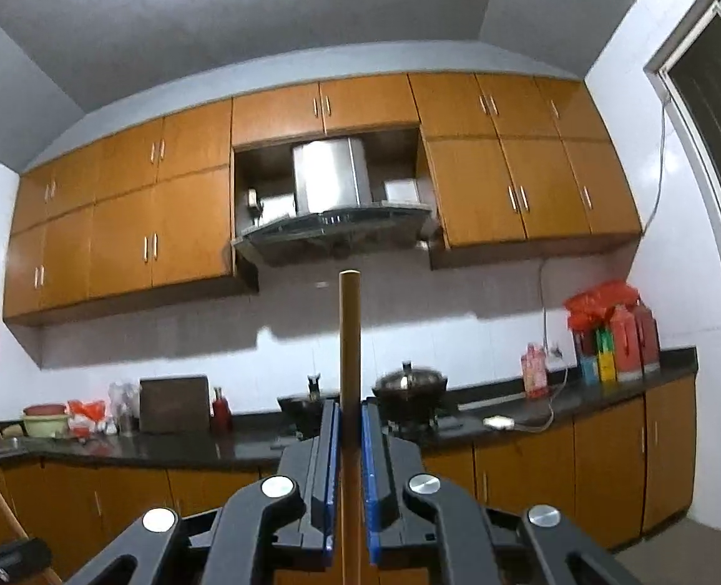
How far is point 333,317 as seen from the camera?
1896 mm

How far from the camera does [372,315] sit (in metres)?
1.896

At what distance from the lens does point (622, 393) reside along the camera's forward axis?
1.260 metres

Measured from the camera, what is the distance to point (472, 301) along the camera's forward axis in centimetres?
190.1

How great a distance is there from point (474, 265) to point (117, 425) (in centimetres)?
209.6

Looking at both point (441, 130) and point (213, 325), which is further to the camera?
point (213, 325)

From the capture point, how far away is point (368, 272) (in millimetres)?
1943

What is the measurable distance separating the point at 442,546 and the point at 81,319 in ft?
8.118

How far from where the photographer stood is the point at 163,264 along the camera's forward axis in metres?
1.582

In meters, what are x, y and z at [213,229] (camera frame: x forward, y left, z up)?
(1.605, 0.645, 0.286)

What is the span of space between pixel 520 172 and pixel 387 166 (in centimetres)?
73.4

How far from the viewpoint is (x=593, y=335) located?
1720mm

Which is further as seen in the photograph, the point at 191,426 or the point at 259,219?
the point at 259,219

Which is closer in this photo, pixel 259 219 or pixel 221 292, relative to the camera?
pixel 221 292

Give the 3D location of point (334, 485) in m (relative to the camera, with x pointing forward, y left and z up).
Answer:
(0.079, 0.006, -0.043)

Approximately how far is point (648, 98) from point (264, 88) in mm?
1954

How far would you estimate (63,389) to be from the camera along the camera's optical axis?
1826mm

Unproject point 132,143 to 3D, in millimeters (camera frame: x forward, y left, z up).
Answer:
(1722, 1232, 834)

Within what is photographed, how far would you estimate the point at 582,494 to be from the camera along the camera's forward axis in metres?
1.166

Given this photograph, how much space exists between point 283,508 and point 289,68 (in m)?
2.190

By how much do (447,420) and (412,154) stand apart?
4.402ft
